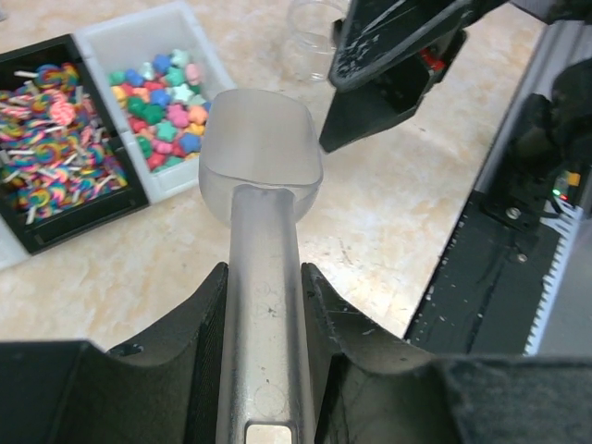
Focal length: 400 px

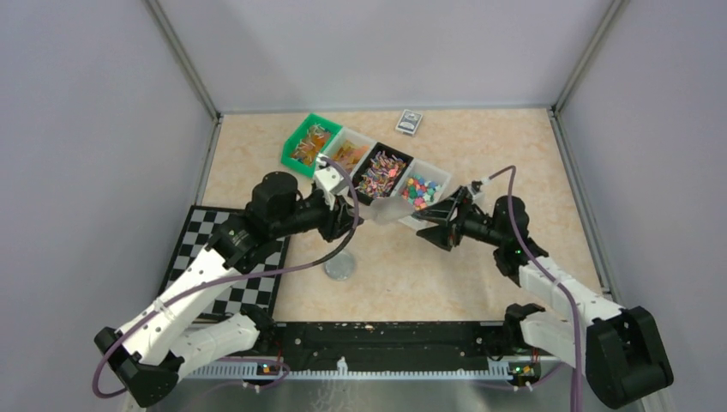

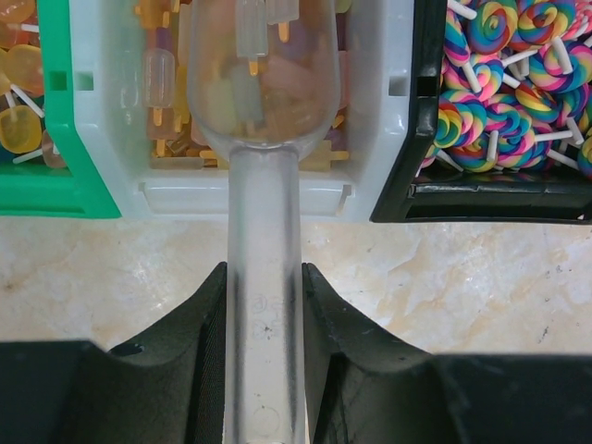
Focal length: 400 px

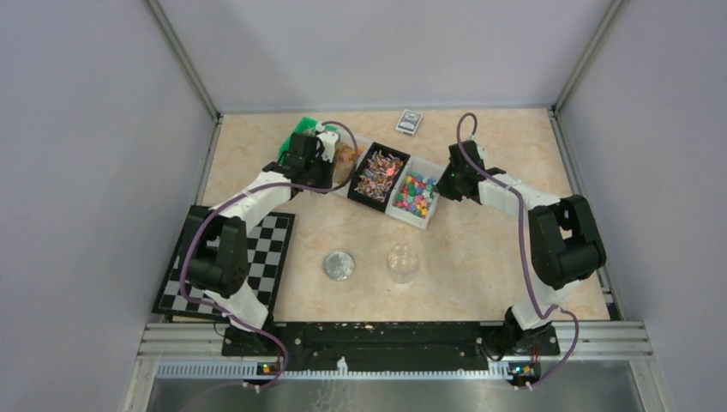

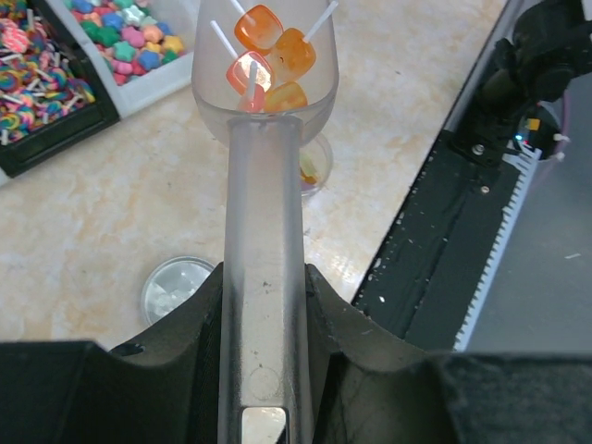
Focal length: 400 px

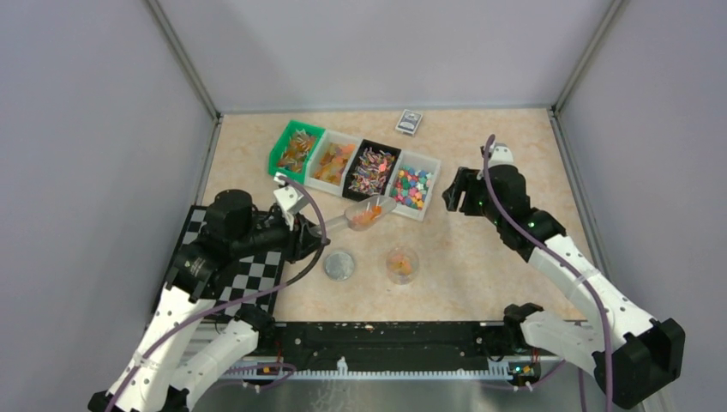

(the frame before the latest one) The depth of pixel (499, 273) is 48.4cm.
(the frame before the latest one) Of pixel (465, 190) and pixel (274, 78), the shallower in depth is pixel (274, 78).
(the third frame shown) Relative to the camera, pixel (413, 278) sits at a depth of 23.7cm.
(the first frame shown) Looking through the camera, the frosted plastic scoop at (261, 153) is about 17.6cm away.
